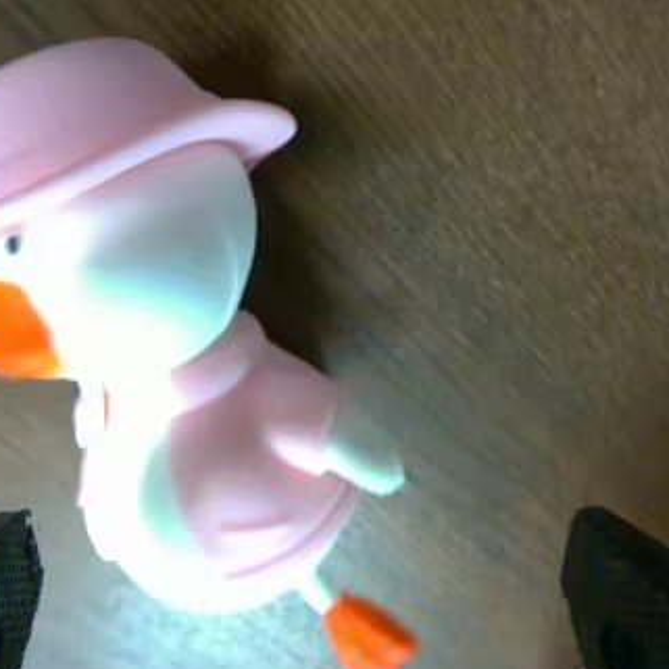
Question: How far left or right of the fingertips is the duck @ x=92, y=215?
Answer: Left by 2.9 cm

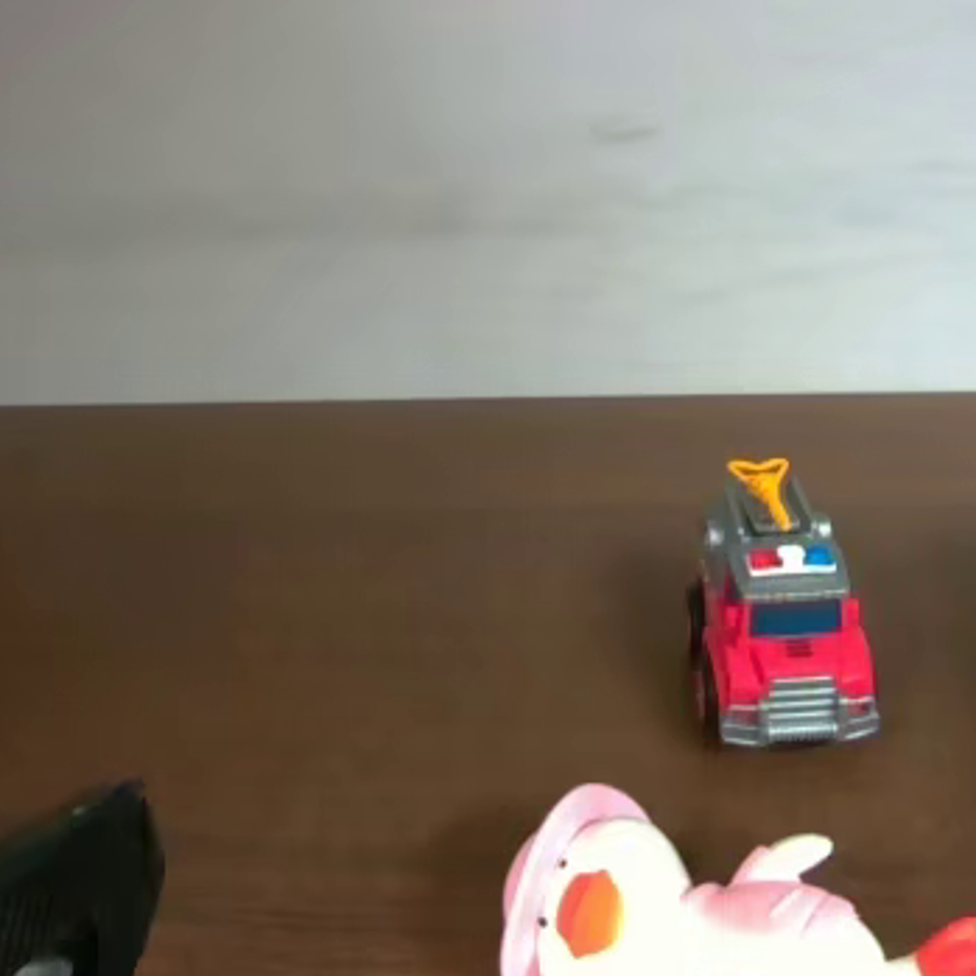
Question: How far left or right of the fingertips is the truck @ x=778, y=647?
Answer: Right by 6.7 cm

